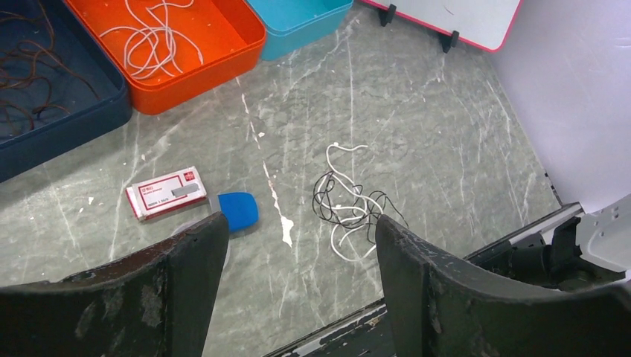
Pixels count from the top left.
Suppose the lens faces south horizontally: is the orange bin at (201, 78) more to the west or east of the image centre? east
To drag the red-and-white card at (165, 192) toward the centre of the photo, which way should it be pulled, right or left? right
